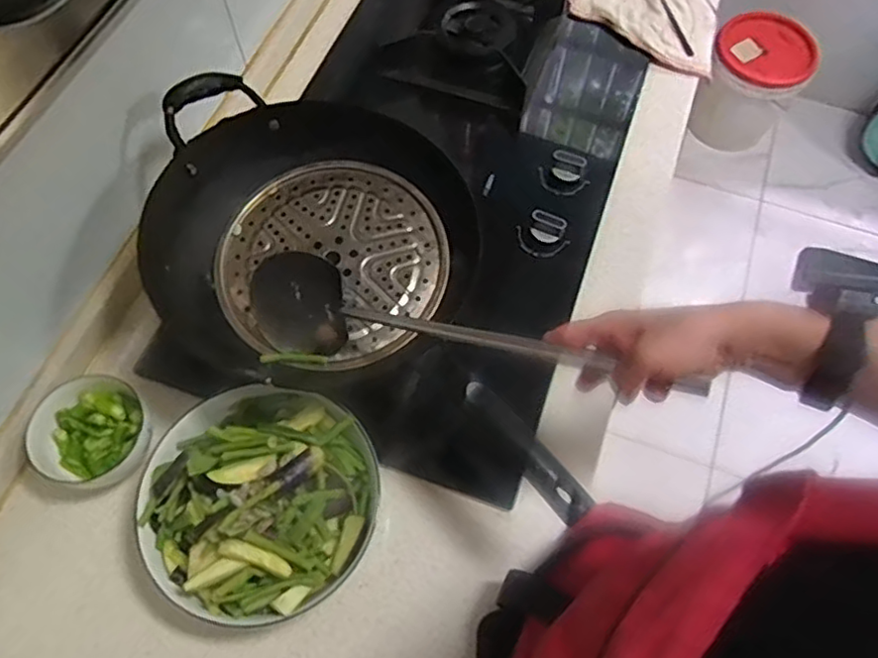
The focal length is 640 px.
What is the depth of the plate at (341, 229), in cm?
67.3
